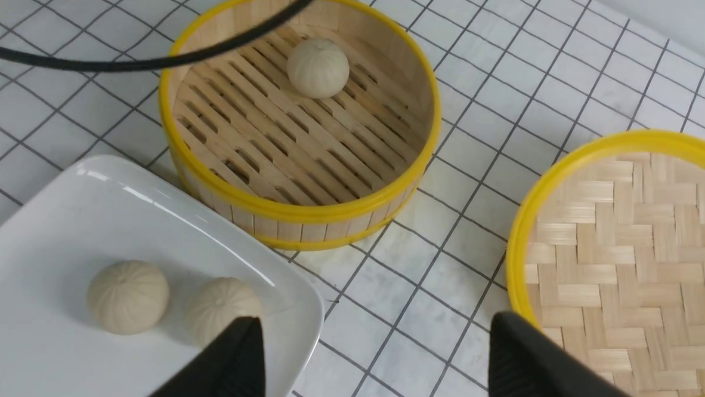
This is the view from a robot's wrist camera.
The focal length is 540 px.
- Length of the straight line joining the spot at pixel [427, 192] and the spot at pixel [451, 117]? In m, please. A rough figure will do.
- It's about 0.09 metres.
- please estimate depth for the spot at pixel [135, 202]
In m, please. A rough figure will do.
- 0.43 metres, roughly.
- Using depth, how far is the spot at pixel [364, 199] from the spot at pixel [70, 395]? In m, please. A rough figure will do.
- About 0.24 metres apart.
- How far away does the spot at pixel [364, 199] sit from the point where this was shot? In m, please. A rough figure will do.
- The camera is 0.39 metres from the spot at pixel [364, 199].
